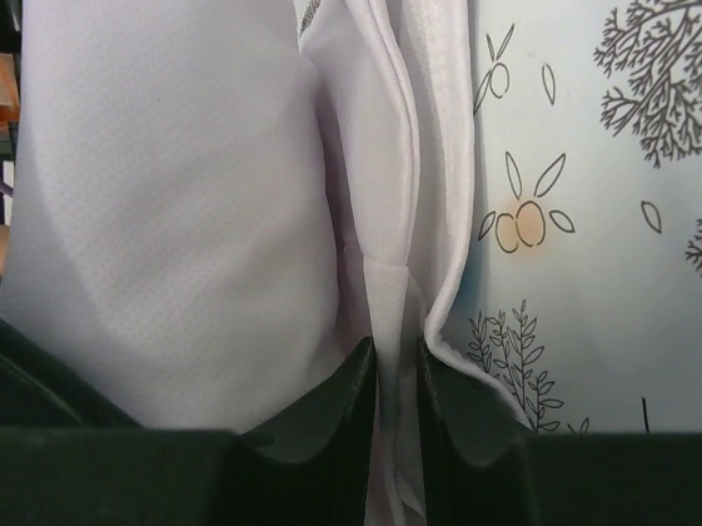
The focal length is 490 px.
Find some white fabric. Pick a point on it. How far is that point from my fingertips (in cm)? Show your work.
Where the fingertips would meet: pixel (396, 346), depth: about 14.9 cm
White fabric: pixel (170, 266), depth: about 9.5 cm
Ahead = object depth - fingertip depth = 9.5 - 14.9 = -5.4 cm
Right of the fingertips: about -4.3 cm
Down from the fingertips: about -2.2 cm
Straight-line distance = sqrt(ahead^2 + right^2 + down^2) = sqrt((-5.4)^2 + (-4.3)^2 + (-2.2)^2) = 7.2 cm
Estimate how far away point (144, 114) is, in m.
0.095
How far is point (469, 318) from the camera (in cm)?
12.9
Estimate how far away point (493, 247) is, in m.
0.116
